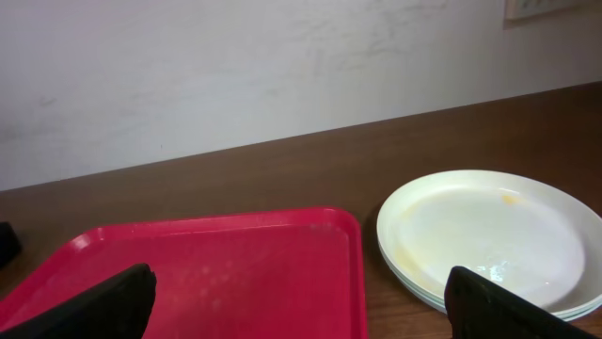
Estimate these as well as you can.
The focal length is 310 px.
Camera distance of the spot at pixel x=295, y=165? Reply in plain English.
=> 20.7 inches.
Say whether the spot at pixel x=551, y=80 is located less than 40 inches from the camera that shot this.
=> Yes
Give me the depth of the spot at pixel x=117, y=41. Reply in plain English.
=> Roughly 21.8 inches.
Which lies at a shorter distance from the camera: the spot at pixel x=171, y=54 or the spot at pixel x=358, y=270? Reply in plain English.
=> The spot at pixel x=358, y=270 is closest.
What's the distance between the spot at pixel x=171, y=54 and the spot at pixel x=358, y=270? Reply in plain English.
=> Estimated: 19.9 inches.
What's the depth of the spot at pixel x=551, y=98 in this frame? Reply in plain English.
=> About 21.6 inches from the camera.
